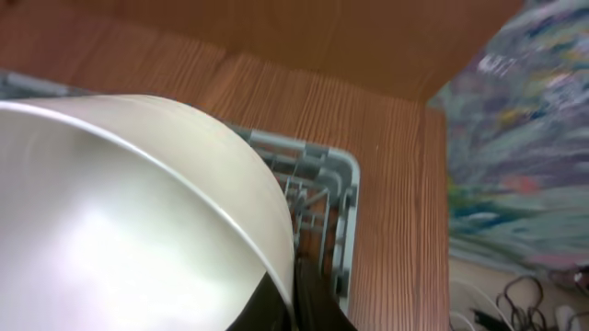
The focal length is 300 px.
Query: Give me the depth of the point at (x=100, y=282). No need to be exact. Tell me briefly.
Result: I'd say 0.12m.
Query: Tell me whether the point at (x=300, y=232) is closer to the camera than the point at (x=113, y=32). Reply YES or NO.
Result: YES
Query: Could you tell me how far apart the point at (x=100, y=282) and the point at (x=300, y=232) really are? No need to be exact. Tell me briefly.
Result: Looks like 0.30m.
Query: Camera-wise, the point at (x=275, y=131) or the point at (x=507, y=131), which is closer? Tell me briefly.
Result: Looks like the point at (x=275, y=131).
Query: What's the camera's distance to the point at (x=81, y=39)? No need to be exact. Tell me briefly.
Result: Approximately 0.50m.
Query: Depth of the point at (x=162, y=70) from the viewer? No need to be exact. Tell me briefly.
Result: Roughly 0.50m from the viewpoint.
